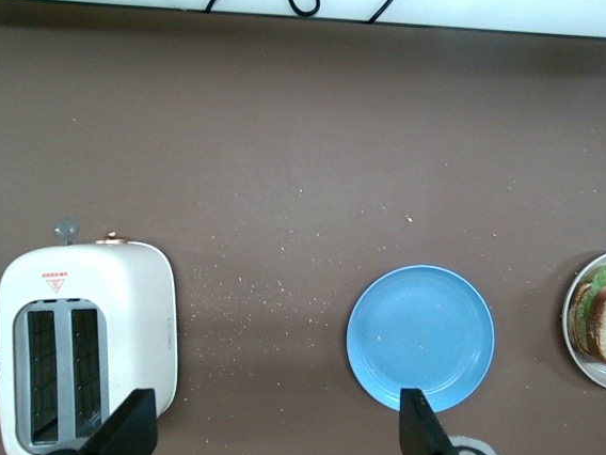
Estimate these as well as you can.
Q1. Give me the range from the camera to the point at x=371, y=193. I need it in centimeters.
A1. 57 centimetres

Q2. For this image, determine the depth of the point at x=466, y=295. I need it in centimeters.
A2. 55 centimetres

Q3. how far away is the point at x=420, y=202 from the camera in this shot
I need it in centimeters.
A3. 57 centimetres

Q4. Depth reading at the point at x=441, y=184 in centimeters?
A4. 57 centimetres

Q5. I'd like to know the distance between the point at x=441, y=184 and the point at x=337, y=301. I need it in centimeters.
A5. 22 centimetres

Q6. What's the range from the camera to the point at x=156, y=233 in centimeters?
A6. 56 centimetres

